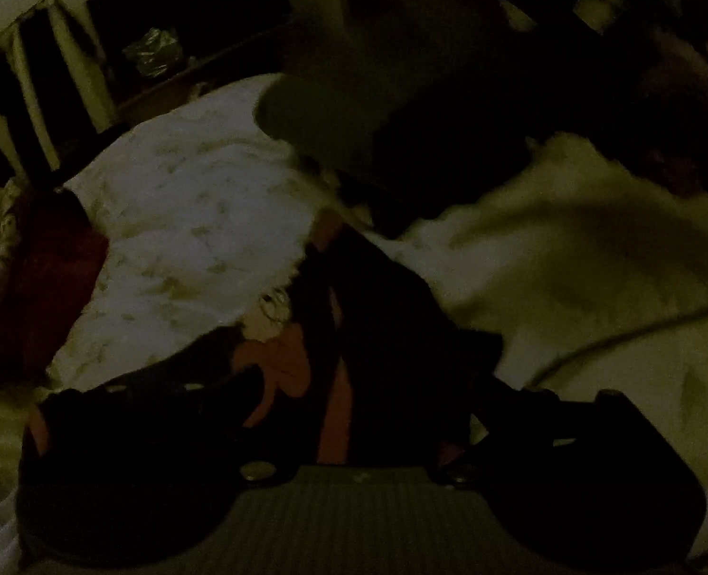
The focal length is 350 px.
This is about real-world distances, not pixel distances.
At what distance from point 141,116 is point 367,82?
186.5 centimetres

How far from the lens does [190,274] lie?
423 millimetres

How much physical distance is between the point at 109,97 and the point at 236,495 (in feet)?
7.24

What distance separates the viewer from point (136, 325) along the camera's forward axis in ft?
1.29

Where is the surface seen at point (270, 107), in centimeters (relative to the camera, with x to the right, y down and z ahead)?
(-10.3, -21.9, 37.7)

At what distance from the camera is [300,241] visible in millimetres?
397

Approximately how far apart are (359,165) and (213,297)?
0.23 metres

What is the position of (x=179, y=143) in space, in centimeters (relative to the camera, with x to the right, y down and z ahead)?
(-42.8, -35.1, 72.8)

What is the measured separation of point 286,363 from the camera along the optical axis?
292 millimetres

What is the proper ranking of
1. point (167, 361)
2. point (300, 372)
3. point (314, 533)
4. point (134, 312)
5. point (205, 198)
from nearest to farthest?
point (314, 533), point (300, 372), point (167, 361), point (134, 312), point (205, 198)

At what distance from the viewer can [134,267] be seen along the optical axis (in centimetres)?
48.1

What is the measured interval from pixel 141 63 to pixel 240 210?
1.78 m

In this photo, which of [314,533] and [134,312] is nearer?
[314,533]

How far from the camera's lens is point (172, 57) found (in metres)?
1.44

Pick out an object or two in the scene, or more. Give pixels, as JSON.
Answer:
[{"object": "thin cable", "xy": [642, 330]}]

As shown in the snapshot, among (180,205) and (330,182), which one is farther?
(180,205)

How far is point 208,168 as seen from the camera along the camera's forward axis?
0.58m

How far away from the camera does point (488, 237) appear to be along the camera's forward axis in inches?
10.58
